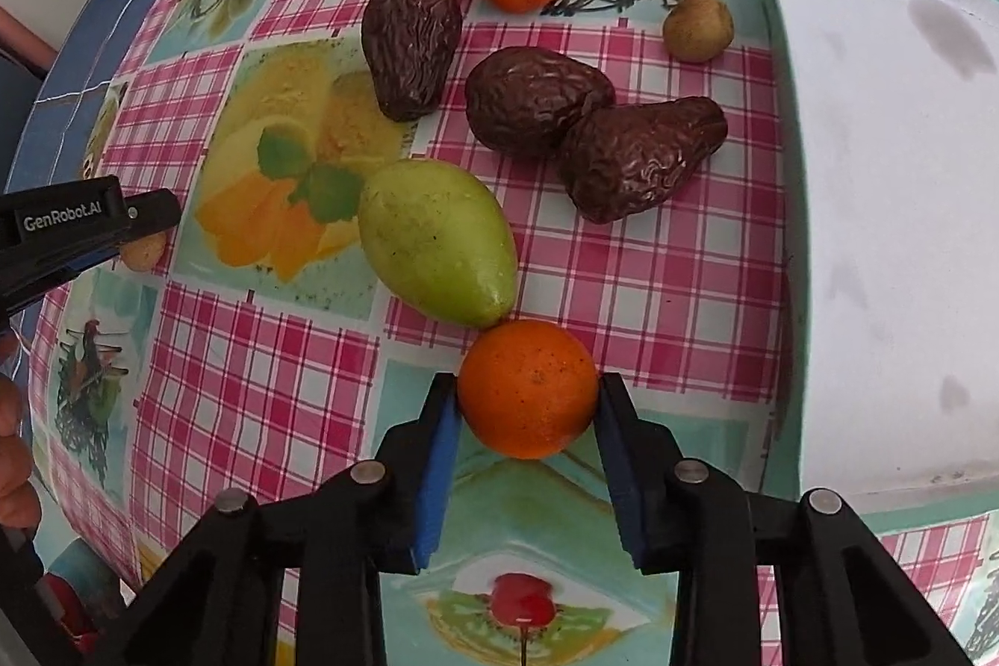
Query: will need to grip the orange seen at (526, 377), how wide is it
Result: Maybe 3.5 cm.
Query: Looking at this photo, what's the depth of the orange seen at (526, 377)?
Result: It's about 10.6 cm away.
